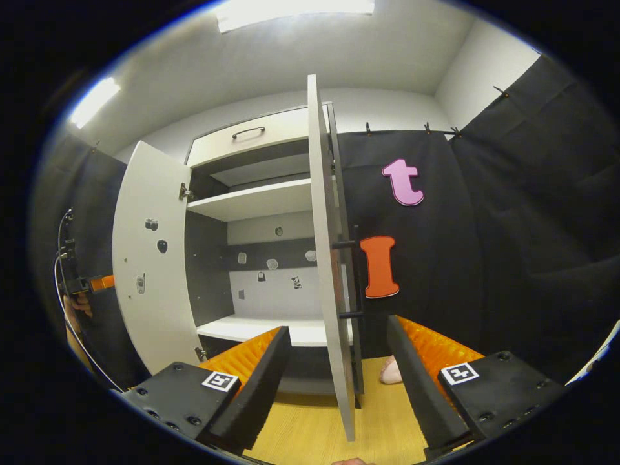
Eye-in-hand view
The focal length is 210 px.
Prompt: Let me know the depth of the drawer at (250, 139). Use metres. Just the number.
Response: 0.596

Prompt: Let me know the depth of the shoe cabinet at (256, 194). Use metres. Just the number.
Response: 0.568

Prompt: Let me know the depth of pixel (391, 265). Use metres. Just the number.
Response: 0.906

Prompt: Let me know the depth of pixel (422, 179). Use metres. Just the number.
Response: 0.934

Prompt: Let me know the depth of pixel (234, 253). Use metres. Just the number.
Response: 0.880

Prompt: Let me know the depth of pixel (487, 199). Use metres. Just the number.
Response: 0.716

